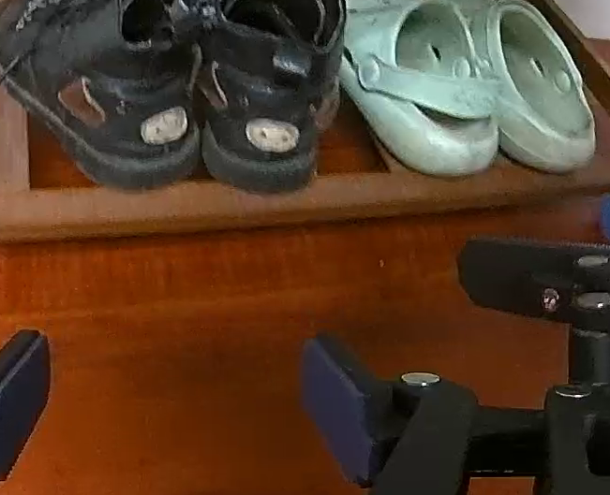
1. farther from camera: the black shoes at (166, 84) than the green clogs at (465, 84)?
Nope.
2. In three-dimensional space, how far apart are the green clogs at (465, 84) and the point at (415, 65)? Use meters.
The distance is about 0.039 meters.
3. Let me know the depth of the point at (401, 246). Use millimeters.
420 millimeters or so.
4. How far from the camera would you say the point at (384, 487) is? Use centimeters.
The point at (384, 487) sits about 7.9 centimeters away.
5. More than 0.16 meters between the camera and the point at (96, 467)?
Yep.
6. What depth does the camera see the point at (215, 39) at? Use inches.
Maybe 11.8 inches.
